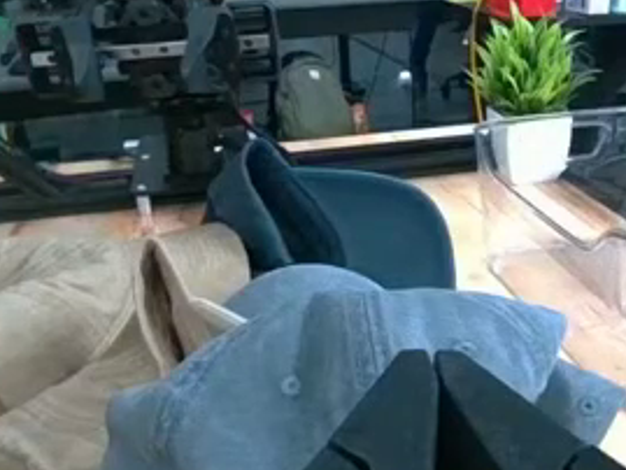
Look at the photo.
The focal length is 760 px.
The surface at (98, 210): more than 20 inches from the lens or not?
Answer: Yes
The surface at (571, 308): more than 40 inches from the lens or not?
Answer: No
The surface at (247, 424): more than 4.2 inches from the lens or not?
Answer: Yes
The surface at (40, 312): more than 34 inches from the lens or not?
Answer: No
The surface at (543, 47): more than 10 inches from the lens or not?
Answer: Yes
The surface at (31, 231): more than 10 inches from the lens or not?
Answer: Yes
